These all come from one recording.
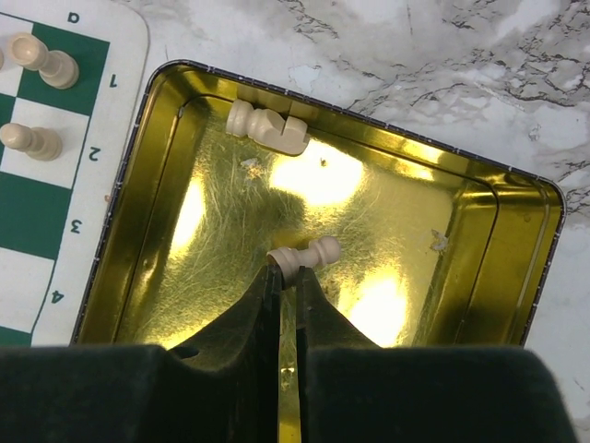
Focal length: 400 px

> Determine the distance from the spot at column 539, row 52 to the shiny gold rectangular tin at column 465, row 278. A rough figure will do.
13 cm
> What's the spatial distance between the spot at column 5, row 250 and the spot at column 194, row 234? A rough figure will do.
9 cm
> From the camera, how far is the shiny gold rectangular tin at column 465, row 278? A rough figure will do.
21 cm
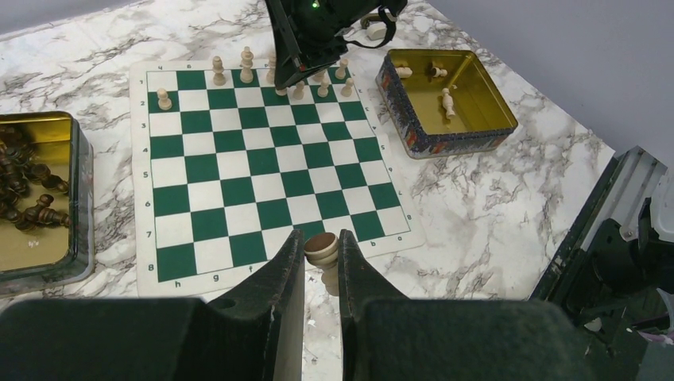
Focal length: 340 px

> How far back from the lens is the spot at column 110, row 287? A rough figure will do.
34 cm
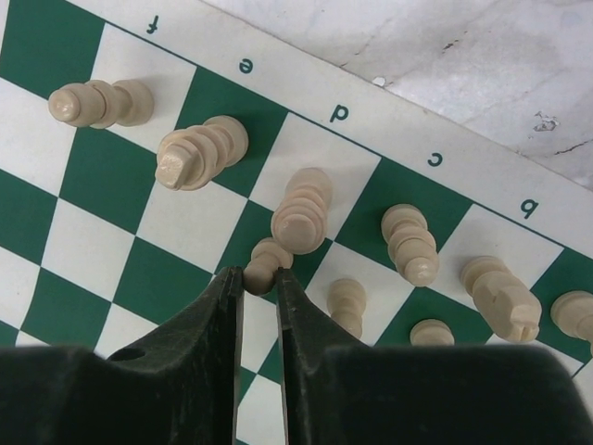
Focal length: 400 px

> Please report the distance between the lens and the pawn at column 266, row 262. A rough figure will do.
15 cm
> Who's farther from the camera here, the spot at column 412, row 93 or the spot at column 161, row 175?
the spot at column 412, row 93
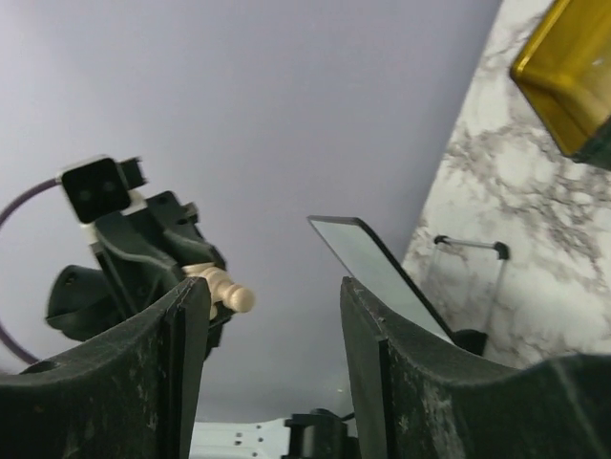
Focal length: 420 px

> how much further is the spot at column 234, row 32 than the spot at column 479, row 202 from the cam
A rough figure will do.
12 cm
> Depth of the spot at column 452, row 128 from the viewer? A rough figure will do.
71 cm
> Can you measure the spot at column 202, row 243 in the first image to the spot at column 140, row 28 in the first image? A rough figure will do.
11 cm
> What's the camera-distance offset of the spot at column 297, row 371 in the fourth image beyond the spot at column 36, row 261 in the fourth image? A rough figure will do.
11 cm
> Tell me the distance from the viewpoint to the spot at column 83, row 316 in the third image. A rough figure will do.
18 cm
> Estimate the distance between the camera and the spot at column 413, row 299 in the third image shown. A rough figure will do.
16 cm
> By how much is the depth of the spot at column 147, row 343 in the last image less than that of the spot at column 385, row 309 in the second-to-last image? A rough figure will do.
8 cm
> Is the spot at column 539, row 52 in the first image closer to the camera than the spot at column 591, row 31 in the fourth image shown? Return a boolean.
true
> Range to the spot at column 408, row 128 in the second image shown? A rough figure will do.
49 cm
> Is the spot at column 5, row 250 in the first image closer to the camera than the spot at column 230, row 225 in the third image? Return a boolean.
false
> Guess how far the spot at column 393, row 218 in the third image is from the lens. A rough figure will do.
14 cm
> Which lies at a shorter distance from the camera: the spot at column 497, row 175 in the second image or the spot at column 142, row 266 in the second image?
the spot at column 142, row 266 in the second image
